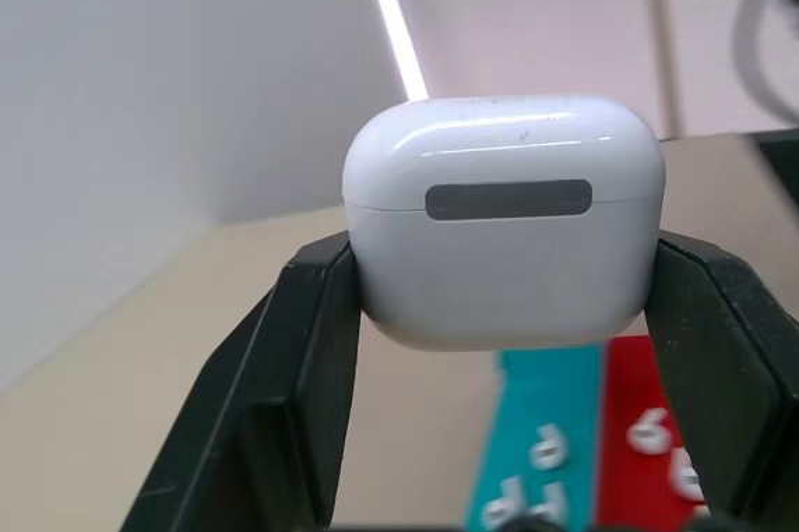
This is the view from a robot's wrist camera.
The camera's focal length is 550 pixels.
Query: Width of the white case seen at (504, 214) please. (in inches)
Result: It measures about 1.9 in.
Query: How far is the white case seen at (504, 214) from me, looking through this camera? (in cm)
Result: About 8.5 cm from the camera.
